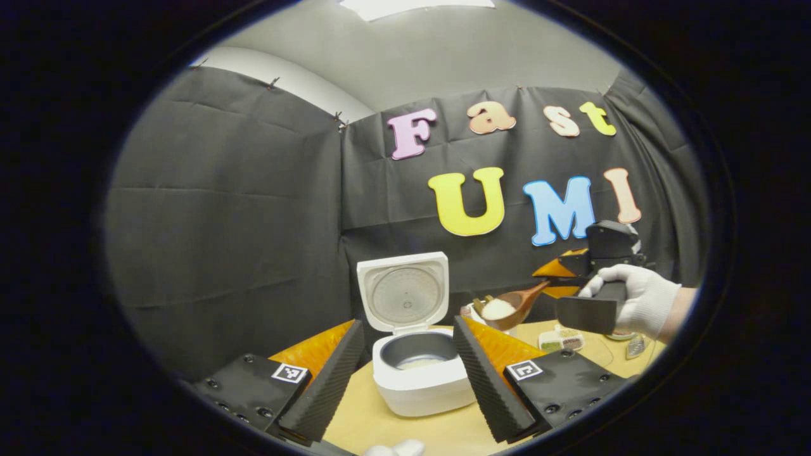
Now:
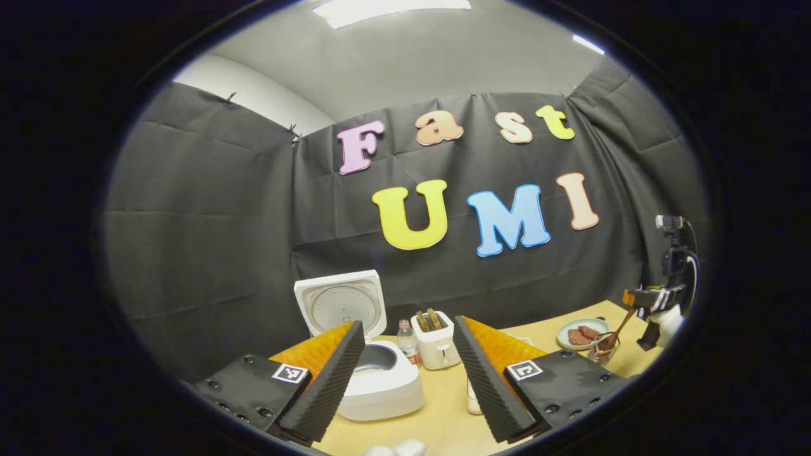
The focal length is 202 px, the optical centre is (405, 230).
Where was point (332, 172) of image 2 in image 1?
[384, 157]
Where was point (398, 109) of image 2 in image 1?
[447, 98]
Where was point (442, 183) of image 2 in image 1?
[499, 171]
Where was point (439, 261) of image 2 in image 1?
[494, 249]
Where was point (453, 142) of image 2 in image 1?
[506, 132]
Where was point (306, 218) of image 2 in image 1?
[356, 203]
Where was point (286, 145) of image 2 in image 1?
[332, 131]
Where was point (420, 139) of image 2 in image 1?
[473, 128]
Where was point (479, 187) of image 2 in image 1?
[534, 176]
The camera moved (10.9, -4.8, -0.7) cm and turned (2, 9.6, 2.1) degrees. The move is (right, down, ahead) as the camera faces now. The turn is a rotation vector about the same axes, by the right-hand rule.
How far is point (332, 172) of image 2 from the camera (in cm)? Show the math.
Match in image 1: (384, 157)
Lens distortion: too large to triangulate
Depth ≈ 108.0 cm
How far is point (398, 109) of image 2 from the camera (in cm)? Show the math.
Match in image 1: (447, 98)
Lens distortion: too large to triangulate
Depth ≈ 103.3 cm
